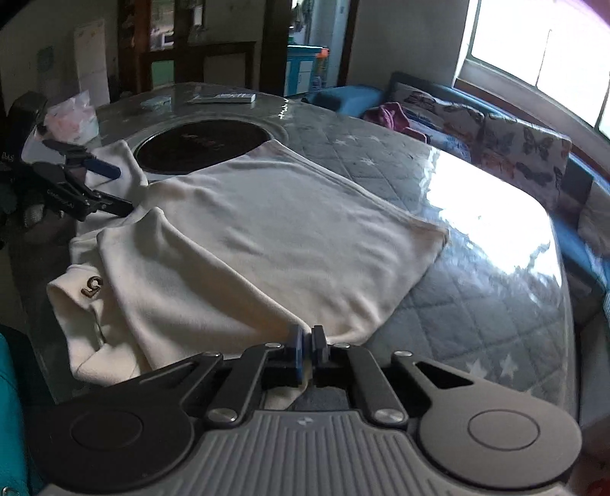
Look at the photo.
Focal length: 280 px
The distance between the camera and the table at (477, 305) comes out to 22.7 cm.
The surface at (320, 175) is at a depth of 34.1 cm.
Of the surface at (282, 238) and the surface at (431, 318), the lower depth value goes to the surface at (431, 318).
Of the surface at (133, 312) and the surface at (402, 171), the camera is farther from the surface at (402, 171).
